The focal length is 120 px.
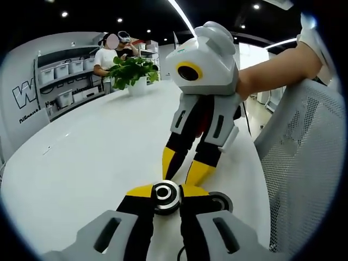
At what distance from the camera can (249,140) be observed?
22.3 centimetres

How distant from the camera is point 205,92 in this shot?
130 mm

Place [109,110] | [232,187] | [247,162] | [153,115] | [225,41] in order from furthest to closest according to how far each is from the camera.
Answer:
1. [109,110]
2. [153,115]
3. [247,162]
4. [232,187]
5. [225,41]

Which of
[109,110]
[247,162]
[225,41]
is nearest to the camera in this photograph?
[225,41]

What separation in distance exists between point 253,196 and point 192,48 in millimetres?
191

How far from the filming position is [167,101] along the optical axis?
0.521 meters

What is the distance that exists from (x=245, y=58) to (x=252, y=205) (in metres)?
6.200

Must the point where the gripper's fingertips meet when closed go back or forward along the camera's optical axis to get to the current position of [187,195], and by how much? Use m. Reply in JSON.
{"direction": "back", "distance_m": 0.032}

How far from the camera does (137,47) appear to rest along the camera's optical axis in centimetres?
283.6

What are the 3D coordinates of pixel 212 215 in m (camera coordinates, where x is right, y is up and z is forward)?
(0.025, -0.050, 0.053)

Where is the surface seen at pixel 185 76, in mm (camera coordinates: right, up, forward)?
(15, 62, 116)

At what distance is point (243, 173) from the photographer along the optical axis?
14.8 centimetres

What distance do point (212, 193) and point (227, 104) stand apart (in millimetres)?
103

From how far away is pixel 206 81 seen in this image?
0.107 m

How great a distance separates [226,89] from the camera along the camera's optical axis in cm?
10.5

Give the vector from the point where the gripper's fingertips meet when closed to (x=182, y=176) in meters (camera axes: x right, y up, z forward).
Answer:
(0.013, -0.006, 0.044)

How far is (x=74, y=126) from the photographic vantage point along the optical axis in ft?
1.211

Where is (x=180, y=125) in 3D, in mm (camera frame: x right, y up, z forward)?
(11, 10, 151)

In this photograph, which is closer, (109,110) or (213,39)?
(213,39)

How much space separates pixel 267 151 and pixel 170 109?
13.52 inches

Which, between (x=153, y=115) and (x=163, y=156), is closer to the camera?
(x=163, y=156)

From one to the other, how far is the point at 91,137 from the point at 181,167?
0.272m

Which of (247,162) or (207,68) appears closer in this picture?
(207,68)

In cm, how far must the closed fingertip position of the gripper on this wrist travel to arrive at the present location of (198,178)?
2.7

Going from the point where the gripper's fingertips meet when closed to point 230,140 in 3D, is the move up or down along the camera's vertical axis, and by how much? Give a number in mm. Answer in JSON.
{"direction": "up", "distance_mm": 51}

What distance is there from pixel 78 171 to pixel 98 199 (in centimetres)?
9.3

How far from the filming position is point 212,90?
0.120 m
